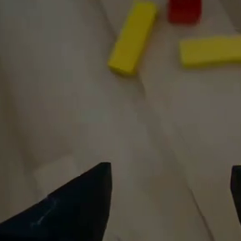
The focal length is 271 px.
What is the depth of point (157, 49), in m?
0.275
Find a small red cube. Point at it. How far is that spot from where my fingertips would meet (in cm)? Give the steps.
Where the fingertips would meet: at (176, 173), depth ≈ 10.9 cm
Small red cube: at (184, 2), depth ≈ 25.8 cm
Forward = object depth − fingertip depth = 25.8 − 10.9 = 14.9 cm
Right of the fingertips ≈ 2.3 cm
Down from the fingertips ≈ -13.8 cm
Straight-line distance = √(forward² + right² + down²) = √(14.9² + 2.3² + (-13.8)²) = 20.4 cm
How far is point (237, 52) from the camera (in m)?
0.256
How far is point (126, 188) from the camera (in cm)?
25.6
